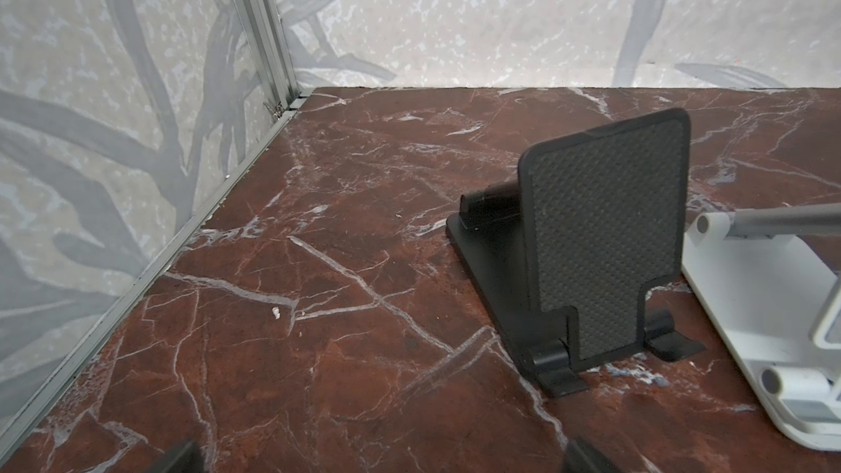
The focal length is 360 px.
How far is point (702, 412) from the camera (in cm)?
15.6
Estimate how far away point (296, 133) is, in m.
0.365
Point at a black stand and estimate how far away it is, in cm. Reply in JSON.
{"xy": [566, 239], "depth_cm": 14.0}
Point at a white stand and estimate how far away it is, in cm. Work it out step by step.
Pixel: (812, 370)
Edges: (792, 208), (792, 439)
Size in pixels = 439 - 208 = 231 px
Physical size: about 9.2 cm
Distance from the camera = focal length * physical size / size in pixels = 360 * 9.2 / 231 = 14.3 cm
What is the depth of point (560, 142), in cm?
13.0
